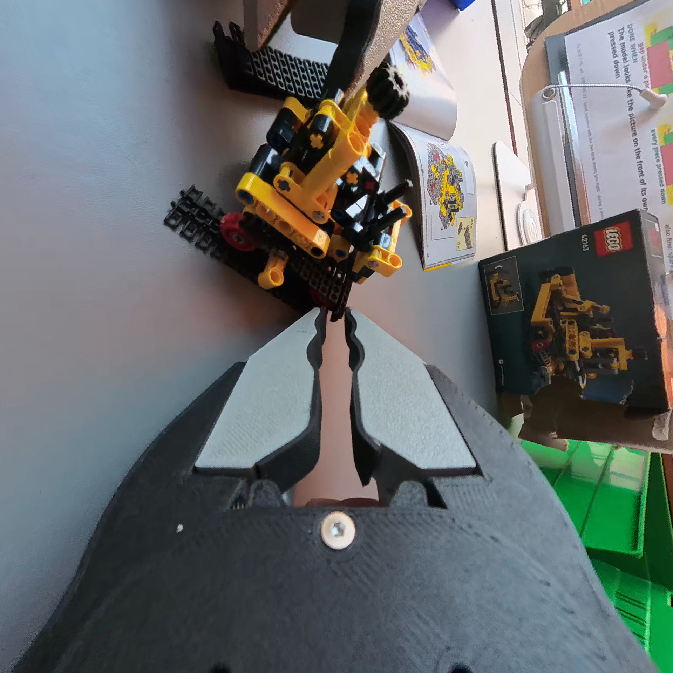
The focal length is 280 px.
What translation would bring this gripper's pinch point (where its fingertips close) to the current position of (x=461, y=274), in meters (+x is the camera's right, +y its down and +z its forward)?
(0.122, -0.046, 0.121)

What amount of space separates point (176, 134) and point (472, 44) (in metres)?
0.441

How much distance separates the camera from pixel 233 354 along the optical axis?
125 mm

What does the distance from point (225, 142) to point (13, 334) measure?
11.2 centimetres

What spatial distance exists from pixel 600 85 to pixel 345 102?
0.973ft

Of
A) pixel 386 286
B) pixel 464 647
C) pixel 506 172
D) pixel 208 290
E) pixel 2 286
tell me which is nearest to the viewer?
pixel 464 647

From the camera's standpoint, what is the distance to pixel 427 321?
0.228 m

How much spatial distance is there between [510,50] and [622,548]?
67.5 cm

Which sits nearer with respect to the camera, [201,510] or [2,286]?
[201,510]

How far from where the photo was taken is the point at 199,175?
124mm

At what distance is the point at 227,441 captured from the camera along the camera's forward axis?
0.069 meters

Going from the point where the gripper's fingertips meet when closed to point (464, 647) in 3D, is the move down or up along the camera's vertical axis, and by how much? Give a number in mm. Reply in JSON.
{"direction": "down", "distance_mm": 56}

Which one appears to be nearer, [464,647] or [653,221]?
[464,647]

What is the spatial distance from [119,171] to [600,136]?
0.392 metres

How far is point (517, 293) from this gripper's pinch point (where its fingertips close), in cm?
21.2

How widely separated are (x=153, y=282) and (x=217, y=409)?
0.208 ft

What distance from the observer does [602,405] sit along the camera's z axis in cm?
22.7

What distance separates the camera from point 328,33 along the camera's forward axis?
0.127 metres

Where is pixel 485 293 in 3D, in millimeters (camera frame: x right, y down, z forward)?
(158, -46, 299)

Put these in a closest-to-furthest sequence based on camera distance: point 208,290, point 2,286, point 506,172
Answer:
point 2,286
point 208,290
point 506,172

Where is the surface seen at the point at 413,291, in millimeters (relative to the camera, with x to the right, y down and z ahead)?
(60, -35, 220)

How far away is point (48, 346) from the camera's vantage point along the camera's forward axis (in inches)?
3.48

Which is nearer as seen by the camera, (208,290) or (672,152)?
(208,290)

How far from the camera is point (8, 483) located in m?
0.080

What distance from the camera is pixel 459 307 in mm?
266

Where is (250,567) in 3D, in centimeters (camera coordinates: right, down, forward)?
(-1.4, 3.7, 4.5)

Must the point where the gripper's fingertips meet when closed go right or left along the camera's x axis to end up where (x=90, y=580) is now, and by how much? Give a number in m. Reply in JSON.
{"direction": "left", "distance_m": 0.040}
